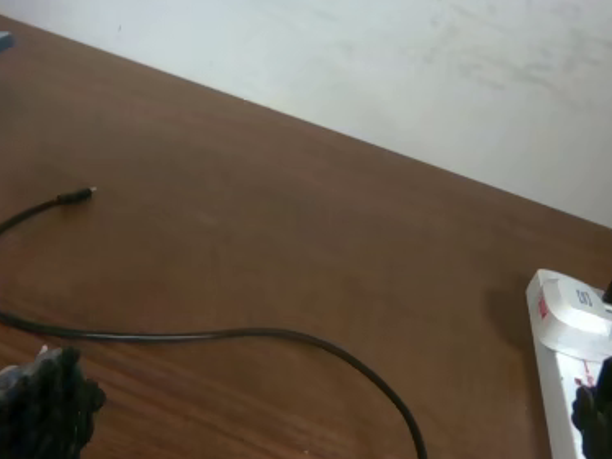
Tell me the sideways offset of the white adapter relative to the end effector. Reply in plain English.
Answer: Something like 15.7 cm to the right.
Tool tip moves 8.2 cm along its heading. Still short of the white adapter afterwards? Yes or no?
Answer: Yes
